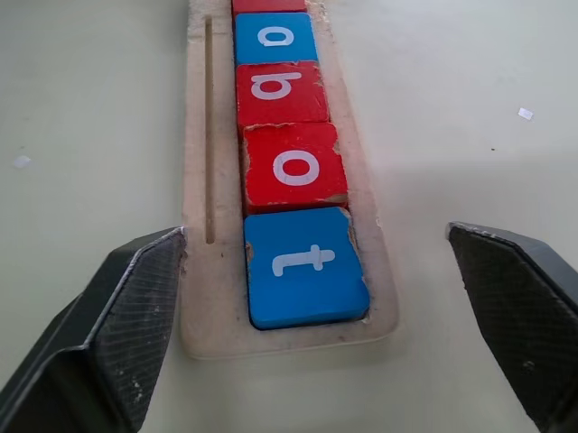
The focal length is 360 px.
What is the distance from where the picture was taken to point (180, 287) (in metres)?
0.096

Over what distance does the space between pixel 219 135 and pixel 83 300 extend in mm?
71

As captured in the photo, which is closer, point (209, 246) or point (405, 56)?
point (209, 246)

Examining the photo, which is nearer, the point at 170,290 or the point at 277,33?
the point at 170,290

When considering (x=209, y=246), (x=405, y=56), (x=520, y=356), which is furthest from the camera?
(x=405, y=56)

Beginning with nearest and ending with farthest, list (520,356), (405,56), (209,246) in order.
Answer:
(520,356), (209,246), (405,56)

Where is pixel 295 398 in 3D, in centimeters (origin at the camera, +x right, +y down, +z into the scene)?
(0.3, 4.5, 8.7)

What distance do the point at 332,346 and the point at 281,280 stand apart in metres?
0.023

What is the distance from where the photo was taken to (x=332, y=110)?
125mm

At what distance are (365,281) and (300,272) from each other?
17 mm

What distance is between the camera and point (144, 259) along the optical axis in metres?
0.074

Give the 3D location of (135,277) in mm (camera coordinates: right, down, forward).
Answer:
(-29, 12, 69)

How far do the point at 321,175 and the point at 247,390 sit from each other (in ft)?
0.202

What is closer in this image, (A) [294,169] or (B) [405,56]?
(A) [294,169]

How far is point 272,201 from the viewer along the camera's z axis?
3.95 inches

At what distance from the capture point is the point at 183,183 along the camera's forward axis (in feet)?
0.365

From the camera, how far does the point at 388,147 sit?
0.125 m

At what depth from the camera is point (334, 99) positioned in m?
0.127

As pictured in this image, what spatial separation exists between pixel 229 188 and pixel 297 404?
0.207 ft

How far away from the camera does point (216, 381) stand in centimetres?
9.0

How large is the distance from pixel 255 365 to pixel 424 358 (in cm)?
4.4

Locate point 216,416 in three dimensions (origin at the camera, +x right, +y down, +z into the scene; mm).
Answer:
(-16, 49, 86)

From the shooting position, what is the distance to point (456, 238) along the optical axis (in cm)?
8.9
